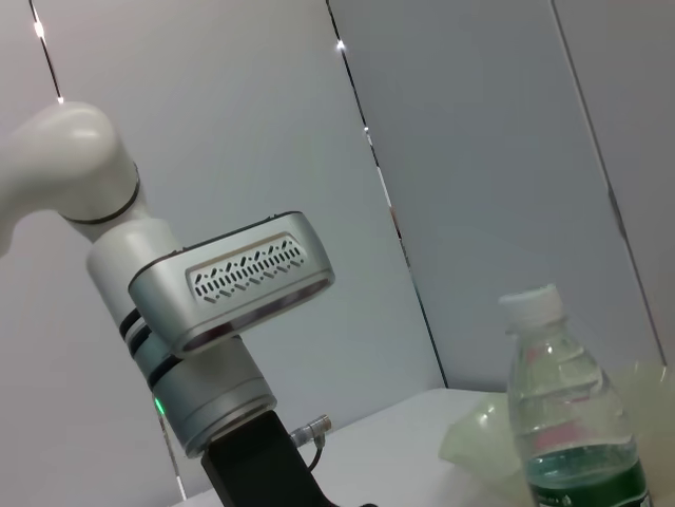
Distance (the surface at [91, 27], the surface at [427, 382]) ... 683 millimetres.
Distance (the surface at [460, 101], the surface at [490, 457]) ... 421 millimetres.
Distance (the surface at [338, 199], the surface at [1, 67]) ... 466 millimetres.
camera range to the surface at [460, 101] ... 770 millimetres.
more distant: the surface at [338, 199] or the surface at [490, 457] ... The surface at [338, 199].
